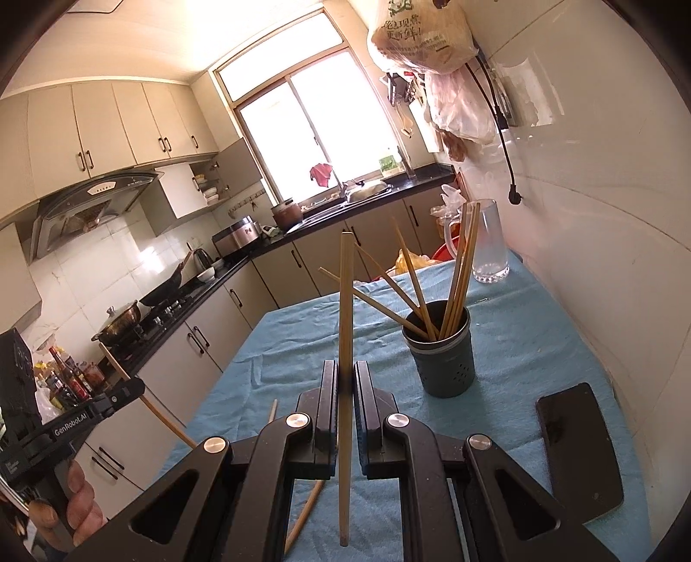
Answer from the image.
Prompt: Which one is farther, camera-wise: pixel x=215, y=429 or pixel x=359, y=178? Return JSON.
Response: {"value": "pixel x=359, y=178"}

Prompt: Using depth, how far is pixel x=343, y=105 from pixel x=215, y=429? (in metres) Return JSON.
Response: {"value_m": 2.1}

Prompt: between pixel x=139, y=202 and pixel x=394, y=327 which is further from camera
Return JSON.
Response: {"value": "pixel x=139, y=202"}

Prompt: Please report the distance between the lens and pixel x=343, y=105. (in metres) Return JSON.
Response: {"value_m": 1.6}

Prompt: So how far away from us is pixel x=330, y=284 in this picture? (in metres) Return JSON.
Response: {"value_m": 1.7}

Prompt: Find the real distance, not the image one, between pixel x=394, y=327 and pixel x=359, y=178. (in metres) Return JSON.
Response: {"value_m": 1.7}

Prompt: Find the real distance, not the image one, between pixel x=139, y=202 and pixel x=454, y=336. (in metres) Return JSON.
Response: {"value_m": 2.1}

